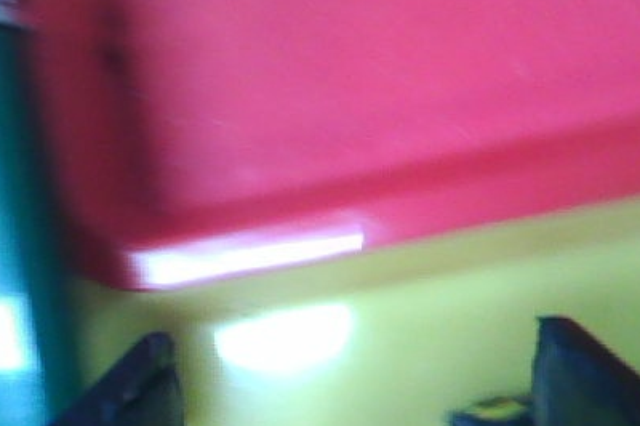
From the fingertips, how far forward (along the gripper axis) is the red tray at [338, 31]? 6.4 inches
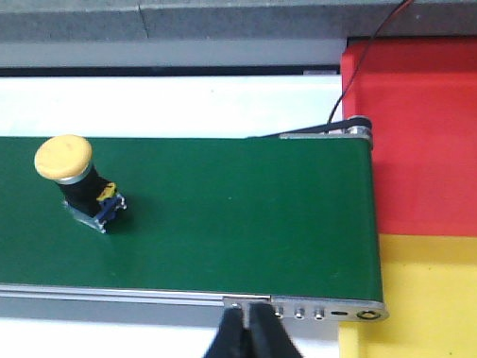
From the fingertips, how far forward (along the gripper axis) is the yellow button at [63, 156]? 8.1 inches
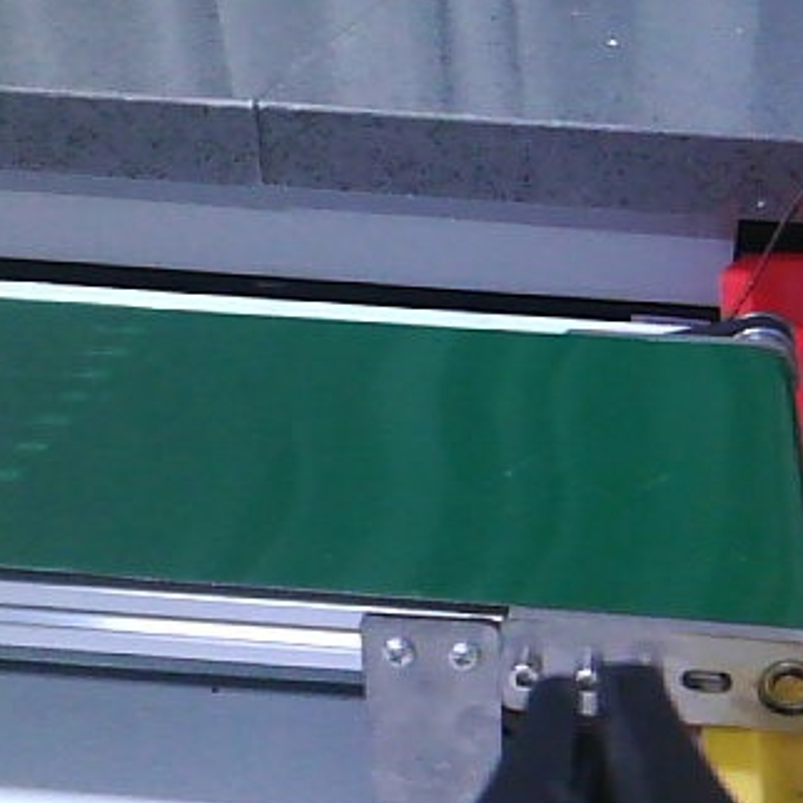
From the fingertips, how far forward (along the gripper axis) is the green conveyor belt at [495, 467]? 8.7 inches
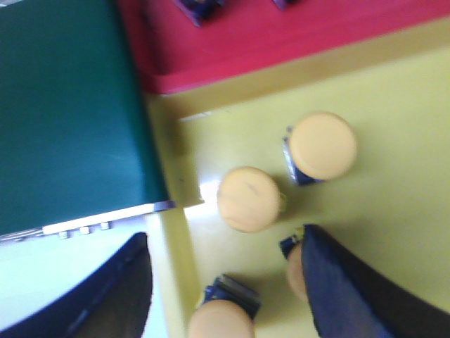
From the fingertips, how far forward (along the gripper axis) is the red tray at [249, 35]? 7.8 inches
